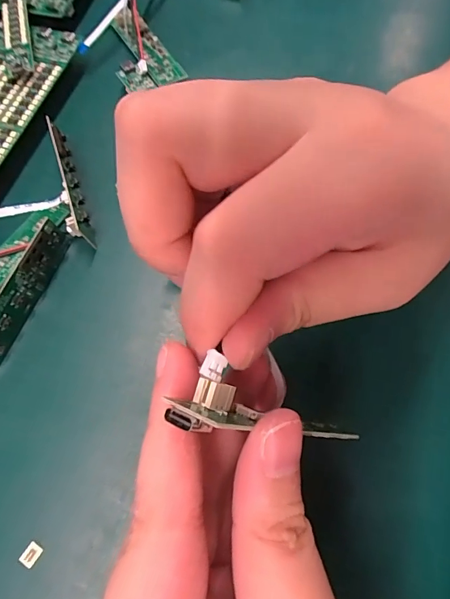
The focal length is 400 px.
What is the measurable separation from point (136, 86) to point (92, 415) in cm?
21.2

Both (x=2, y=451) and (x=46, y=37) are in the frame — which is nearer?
(x=2, y=451)

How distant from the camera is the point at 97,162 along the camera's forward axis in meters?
0.253

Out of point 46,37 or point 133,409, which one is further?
point 46,37

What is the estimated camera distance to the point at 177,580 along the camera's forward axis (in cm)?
7.8

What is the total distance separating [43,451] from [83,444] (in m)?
0.019

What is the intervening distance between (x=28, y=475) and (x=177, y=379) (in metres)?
0.131

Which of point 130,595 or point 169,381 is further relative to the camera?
point 169,381

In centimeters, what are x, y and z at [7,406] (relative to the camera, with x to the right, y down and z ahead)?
(-10.6, 5.2, 19.6)

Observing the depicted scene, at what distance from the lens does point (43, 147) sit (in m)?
0.240

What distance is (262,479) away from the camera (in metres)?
0.087

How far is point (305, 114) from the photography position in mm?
87

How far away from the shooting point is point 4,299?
194mm

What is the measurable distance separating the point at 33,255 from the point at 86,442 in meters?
0.096

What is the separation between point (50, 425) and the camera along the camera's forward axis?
7.60 inches

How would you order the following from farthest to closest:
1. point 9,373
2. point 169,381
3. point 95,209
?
point 95,209 → point 9,373 → point 169,381

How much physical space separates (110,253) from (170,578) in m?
0.176

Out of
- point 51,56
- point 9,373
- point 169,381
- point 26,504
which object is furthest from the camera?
point 51,56

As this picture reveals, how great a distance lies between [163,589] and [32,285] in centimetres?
16.8

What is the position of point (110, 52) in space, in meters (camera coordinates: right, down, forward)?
(-0.083, -0.180, 0.293)

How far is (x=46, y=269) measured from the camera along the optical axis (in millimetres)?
213

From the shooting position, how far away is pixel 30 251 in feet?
0.656

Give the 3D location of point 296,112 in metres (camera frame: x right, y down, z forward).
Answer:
(0.015, -0.040, 0.087)
